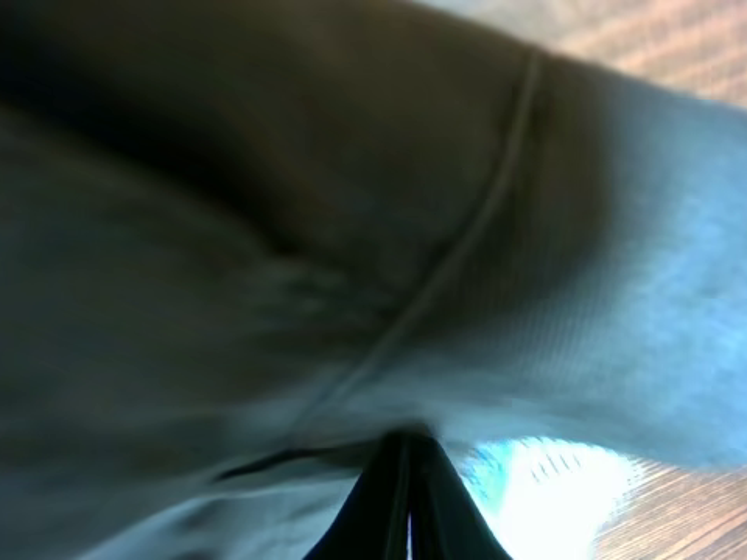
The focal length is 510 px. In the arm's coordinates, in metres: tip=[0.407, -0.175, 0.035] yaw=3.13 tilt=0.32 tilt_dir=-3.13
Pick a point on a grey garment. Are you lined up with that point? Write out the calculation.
Grey garment: at (383, 226)
Going straight down, the gripper lands at: (363, 352)
Offset right in the image ≈ 0.007 m
Offset up in the image ≈ 0.033 m
Image right, in the arm's axes = (cos(yaw), sin(yaw)) = (cos(3.13), sin(3.13)) = (-1.000, 0.012)
Image up, in the arm's axes = (-sin(yaw), cos(yaw)) = (-0.012, -1.000)
Move = offset right · image right + offset up · image up = 0.007 · (-1.000, 0.012) + 0.033 · (-0.012, -1.000) = (-0.007, -0.033) m
Target = tip + move = (0.407, -0.175) + (-0.007, -0.033) = (0.400, -0.208) m
Distance to move = √((-0.007)² + (-0.033)²) = 0.034 m
Lined up (within 0.02 m)? 0.034 ≥ 0.02, so no
